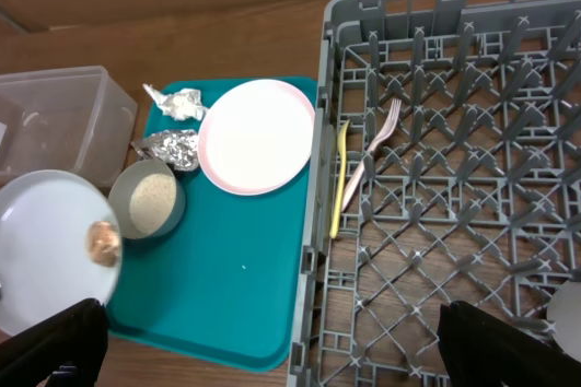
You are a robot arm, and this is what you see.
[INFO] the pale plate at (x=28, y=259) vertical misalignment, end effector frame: 17.7 cm down
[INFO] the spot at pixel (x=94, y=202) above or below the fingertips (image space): above
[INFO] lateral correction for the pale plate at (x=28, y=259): left
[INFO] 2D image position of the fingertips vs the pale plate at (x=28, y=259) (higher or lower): lower
